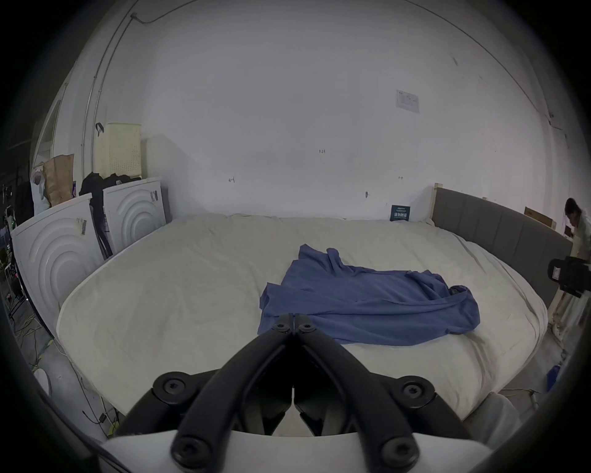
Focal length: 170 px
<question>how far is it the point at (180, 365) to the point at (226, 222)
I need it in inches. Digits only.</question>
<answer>34.9</answer>
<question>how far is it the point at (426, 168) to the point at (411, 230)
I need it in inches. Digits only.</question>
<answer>23.4</answer>
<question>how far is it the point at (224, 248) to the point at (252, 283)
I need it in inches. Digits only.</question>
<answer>10.7</answer>
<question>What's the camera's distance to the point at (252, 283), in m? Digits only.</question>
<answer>0.479</answer>
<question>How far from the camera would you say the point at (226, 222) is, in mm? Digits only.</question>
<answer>1020</answer>
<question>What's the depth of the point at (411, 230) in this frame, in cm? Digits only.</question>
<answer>95.5</answer>
